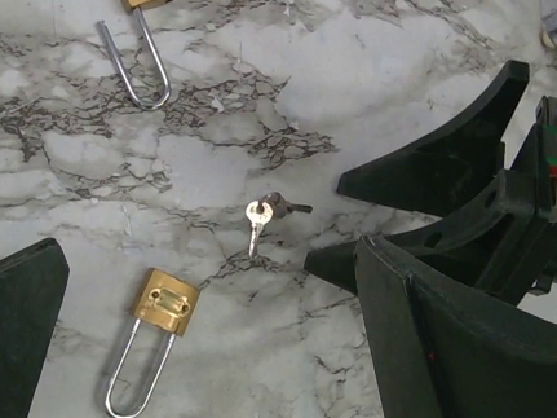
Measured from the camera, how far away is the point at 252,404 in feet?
0.95

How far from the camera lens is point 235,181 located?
0.29 m

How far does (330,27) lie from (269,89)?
7.3 centimetres

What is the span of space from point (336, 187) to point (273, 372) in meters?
0.12

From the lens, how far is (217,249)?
28.5 cm

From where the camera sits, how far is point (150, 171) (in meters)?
0.27

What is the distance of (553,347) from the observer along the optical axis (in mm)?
75

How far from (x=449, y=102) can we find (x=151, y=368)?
0.30m

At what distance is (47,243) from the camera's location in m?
0.13

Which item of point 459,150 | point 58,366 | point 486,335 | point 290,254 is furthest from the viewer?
point 290,254

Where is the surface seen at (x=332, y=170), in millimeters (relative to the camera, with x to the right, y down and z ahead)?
(35, -26, 336)

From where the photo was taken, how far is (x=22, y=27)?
23.4cm

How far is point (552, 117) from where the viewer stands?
0.772 ft

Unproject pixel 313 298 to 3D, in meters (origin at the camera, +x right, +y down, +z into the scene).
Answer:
(0.021, 0.055, 0.319)

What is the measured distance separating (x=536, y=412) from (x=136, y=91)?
24.1 centimetres

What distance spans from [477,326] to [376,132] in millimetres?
286

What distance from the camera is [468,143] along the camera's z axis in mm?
279

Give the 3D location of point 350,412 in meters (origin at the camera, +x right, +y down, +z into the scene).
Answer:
(0.045, 0.128, 0.330)

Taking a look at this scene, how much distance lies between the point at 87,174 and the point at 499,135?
0.21 m

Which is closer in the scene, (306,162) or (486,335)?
(486,335)

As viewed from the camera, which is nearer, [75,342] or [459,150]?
[75,342]

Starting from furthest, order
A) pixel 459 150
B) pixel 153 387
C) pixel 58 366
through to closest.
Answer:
pixel 459 150, pixel 153 387, pixel 58 366

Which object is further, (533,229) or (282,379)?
(282,379)
